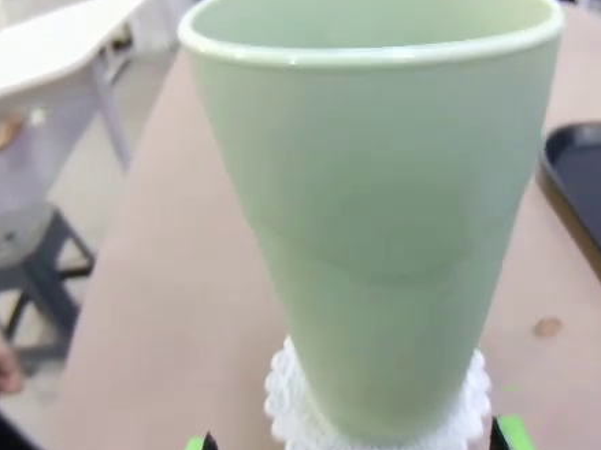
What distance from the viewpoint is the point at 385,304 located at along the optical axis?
11.4 centimetres

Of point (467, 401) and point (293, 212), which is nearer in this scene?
point (293, 212)

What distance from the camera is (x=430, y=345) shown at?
0.13 metres

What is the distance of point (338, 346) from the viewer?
0.437 feet

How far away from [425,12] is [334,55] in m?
0.07

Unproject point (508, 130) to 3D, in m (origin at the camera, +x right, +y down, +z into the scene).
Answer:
(0.038, -0.018, 0.085)

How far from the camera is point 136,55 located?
11.554ft

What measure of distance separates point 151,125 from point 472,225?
384 millimetres

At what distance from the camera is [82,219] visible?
194.4 cm

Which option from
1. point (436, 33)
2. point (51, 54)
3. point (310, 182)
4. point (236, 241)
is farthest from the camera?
point (51, 54)

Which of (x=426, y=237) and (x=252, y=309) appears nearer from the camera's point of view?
(x=426, y=237)

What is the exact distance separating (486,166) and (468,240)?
20 millimetres

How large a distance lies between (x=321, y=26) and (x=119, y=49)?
3.97m

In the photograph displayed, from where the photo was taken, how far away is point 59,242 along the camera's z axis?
3.978 ft

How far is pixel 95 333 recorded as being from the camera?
24.9 cm

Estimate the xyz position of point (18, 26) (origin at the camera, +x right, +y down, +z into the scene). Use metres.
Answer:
(-0.750, -0.540, 1.111)

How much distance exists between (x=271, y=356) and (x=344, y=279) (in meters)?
0.13

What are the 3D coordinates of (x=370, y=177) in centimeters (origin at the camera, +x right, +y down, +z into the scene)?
(1.2, -0.9, 8.7)

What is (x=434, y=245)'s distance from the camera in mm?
100

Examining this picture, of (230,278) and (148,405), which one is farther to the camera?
(230,278)

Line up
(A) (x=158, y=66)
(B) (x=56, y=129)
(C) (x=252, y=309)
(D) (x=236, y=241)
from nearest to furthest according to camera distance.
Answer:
(C) (x=252, y=309) → (D) (x=236, y=241) → (B) (x=56, y=129) → (A) (x=158, y=66)

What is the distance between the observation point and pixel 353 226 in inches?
3.81
